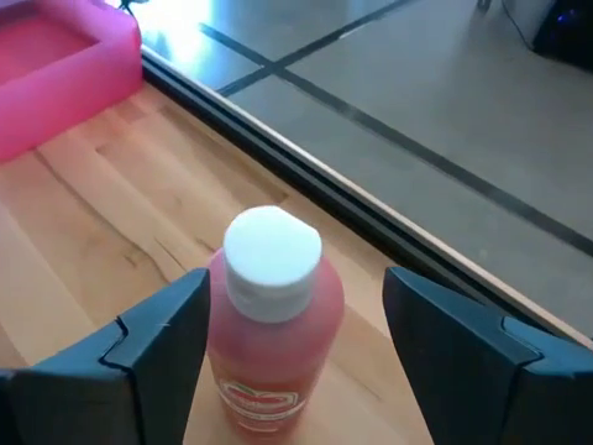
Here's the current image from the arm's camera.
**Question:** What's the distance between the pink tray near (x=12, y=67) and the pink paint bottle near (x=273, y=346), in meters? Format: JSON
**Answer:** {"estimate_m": 0.476}

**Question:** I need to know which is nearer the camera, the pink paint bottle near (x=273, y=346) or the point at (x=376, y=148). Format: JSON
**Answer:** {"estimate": "pink paint bottle near (x=273, y=346)"}

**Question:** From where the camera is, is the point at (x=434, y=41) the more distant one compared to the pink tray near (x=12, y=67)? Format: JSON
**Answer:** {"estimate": true}

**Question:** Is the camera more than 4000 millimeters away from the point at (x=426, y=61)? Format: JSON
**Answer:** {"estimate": false}

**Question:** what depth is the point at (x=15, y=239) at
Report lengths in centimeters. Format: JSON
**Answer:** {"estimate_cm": 28.9}

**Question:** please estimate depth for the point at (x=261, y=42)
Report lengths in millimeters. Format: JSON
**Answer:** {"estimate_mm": 2117}

